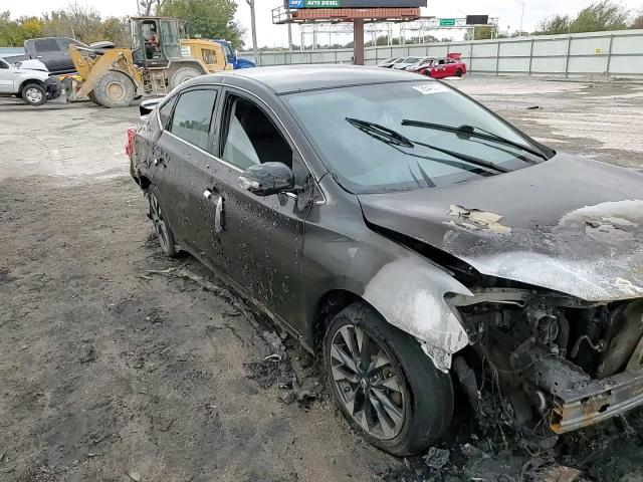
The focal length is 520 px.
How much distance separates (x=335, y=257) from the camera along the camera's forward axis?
2.46 metres

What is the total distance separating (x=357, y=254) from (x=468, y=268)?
0.50 meters

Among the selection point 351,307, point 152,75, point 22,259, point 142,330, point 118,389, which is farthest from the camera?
point 152,75

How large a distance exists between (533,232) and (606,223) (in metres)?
0.34

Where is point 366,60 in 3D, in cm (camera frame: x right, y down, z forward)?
(404, -1628, 4719)

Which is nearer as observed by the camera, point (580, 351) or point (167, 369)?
point (580, 351)

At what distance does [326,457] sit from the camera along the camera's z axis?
252 centimetres

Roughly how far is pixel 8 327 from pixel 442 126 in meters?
3.36

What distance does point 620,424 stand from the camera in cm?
248

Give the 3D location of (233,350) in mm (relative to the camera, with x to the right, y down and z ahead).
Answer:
(-578, 723, 3436)

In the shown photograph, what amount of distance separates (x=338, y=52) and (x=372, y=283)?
49.4m

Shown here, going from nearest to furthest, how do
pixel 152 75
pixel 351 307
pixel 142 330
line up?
pixel 351 307 < pixel 142 330 < pixel 152 75

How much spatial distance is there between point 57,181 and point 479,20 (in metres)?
56.2

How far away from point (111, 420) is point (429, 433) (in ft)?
5.57

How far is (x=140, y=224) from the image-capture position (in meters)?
6.04

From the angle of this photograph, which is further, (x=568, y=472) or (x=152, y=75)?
(x=152, y=75)

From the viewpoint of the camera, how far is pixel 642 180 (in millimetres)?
2975

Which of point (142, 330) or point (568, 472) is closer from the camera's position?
point (568, 472)

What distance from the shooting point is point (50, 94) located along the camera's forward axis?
18.7m

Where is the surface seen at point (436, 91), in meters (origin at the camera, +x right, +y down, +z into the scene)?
(0.80, -1.03, 3.62)

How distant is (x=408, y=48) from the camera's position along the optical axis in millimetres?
44781

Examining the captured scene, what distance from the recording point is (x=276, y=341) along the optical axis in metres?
3.46

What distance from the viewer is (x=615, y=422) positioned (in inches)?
97.8
